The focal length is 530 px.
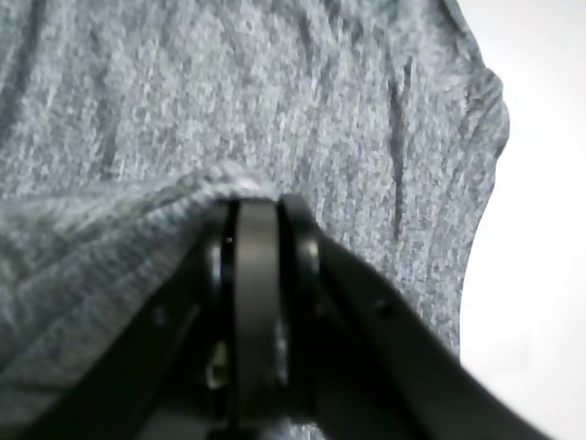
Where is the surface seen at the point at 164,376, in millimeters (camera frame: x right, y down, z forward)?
(-17, 21, 69)

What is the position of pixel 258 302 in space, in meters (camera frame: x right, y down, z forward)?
(-0.006, 0.015, 0.094)

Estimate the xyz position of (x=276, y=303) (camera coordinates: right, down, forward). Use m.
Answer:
(-0.003, 0.015, 0.095)

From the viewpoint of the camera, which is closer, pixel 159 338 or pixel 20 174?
pixel 159 338

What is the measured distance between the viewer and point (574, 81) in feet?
0.865

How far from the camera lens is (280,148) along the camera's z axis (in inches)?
8.73

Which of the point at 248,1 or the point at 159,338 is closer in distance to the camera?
the point at 159,338

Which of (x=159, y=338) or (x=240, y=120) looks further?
(x=240, y=120)

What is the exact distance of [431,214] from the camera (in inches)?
8.90

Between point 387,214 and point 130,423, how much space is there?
0.577 feet

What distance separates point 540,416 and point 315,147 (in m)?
0.141

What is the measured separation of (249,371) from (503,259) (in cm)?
16.7

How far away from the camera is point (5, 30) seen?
215 millimetres

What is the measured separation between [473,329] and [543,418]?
4.4 cm

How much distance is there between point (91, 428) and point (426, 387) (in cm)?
4.0

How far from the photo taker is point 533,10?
10.62 inches

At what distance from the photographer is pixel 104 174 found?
0.205m

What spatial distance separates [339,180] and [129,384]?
167 mm

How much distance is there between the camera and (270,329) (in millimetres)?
94

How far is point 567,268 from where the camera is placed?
234 mm

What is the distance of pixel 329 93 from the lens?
0.764 feet
